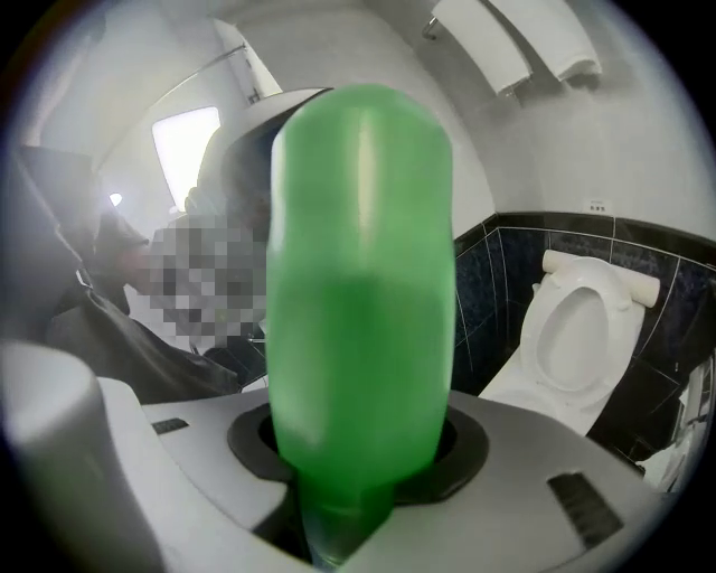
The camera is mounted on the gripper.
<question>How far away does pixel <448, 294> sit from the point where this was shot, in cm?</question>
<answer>5.9 centimetres</answer>
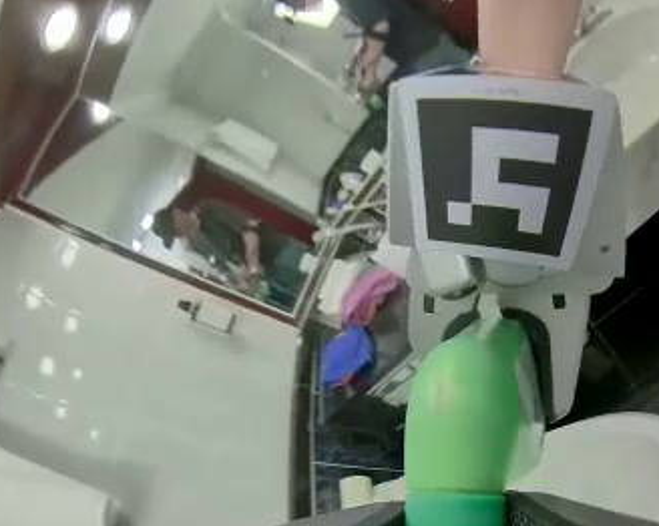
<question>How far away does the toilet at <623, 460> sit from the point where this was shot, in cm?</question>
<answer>36.3 centimetres</answer>
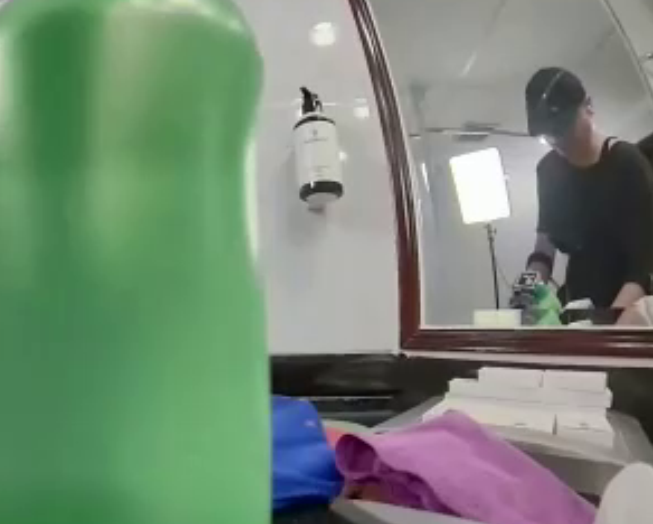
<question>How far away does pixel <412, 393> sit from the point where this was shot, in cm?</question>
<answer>51.4 centimetres</answer>
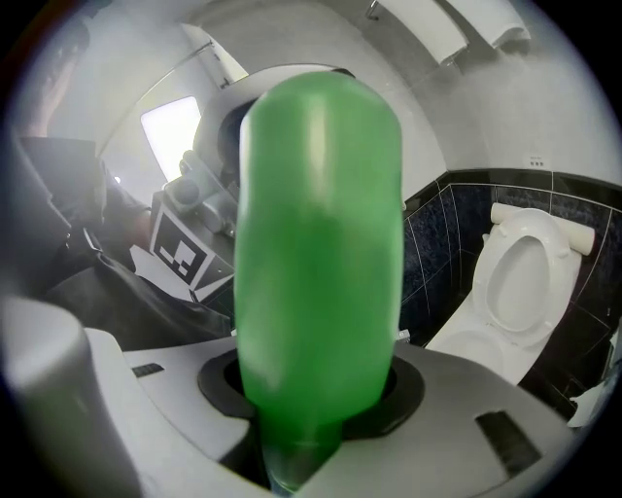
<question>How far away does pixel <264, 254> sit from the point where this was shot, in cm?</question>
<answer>5.1 centimetres</answer>
